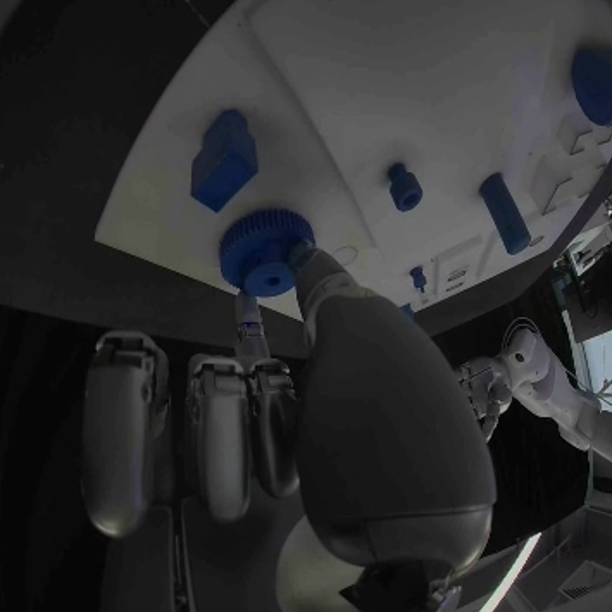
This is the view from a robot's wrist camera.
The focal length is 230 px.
Relative to the camera, is the blue block at (223,159) nearer than the spot at (183,243)?
Options: Yes | No
Answer: Yes
Now find how far the spot at (414,295) is from the blue block at (223,159).
Options: 29.7 centimeters | 18.0 centimeters
Answer: 29.7 centimeters
Is the spot at (137,304) more in the foreground than the spot at (149,204)?
Options: Yes | No
Answer: No
Between the spot at (206,293) and the spot at (149,204), what's the distance?
Options: 5.4 centimeters | 3.1 centimeters | 9.5 centimeters
Answer: 9.5 centimeters
Let me know the depth of the spot at (206,293).
Options: 18.1 centimeters | 38.5 centimeters
Answer: 18.1 centimeters
